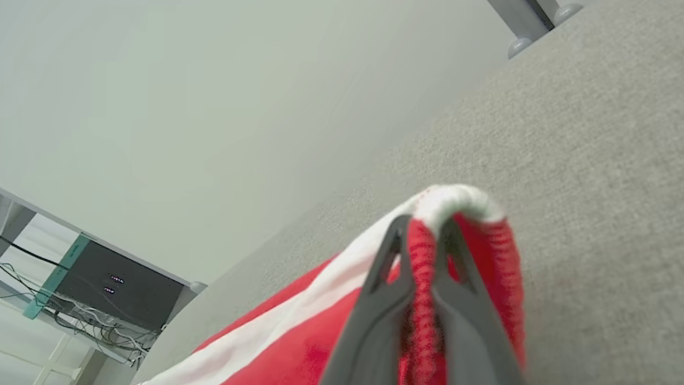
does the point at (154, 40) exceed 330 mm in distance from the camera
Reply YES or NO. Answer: YES.
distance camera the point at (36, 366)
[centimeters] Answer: 230.4 cm.
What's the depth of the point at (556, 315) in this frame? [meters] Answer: 0.133 m.
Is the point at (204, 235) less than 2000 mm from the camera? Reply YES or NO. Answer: YES.
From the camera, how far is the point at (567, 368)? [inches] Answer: 4.7 in.
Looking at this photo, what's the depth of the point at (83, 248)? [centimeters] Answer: 179.9 cm.
